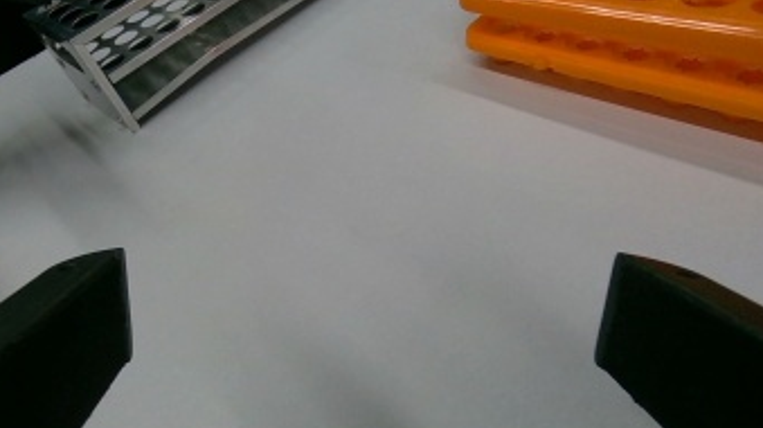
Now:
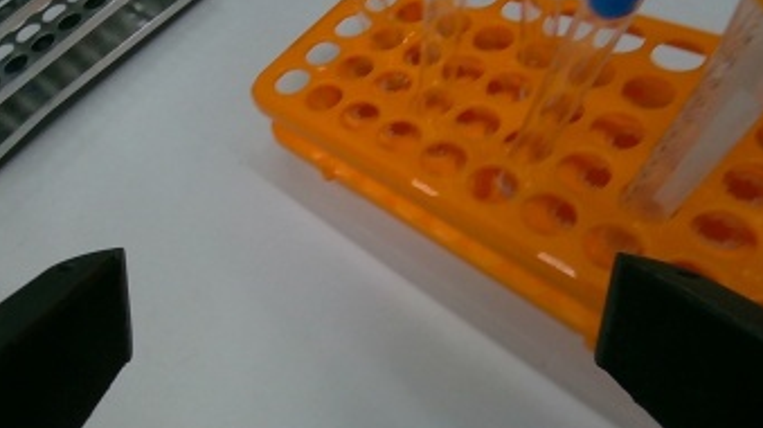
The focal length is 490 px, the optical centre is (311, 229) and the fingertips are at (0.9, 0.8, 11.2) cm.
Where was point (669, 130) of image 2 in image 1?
out of view
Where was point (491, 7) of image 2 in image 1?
out of view
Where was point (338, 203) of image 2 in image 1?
[546, 99]
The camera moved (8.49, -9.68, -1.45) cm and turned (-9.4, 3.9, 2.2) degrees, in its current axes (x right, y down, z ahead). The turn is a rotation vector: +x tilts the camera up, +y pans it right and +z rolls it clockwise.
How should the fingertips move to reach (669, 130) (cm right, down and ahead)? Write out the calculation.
In image 1: out of view, so can't triangulate
Estimated depth ≈ 14.2 cm
Right of the camera = (x − centre x) × depth ÷ focal length = (669 − 311) × 14.2 ÷ 490 = 10.4 cm
Down from the camera = (y − centre y) × depth ÷ focal length = (130 − 229) × 14.2 ÷ 490 = -2.9 cm
From the fingertips = (right, down, depth) − fingertips = (10.4, -2.9, 14.2) − (0.9, 0.8, 11.2) = (9.5, -3.7, 3.0) cm
Between the fingers? no
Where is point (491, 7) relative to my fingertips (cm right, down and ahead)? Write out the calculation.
In image 1: out of view, so can't triangulate
Estimated depth ≈ 22.8 cm
Right of the camera = (x − centre x) × depth ÷ focal length = (491 − 311) × 22.8 ÷ 490 = 8.4 cm
Down from the camera = (y − centre y) × depth ÷ focal length = (7 − 229) × 22.8 ÷ 490 = -10.3 cm
From the fingertips = (right, down, depth) − fingertips = (8.4, -10.3, 22.8) − (0.9, 0.8, 11.2) = (7.5, -11.1, 11.6) cm
Between the fingers? no
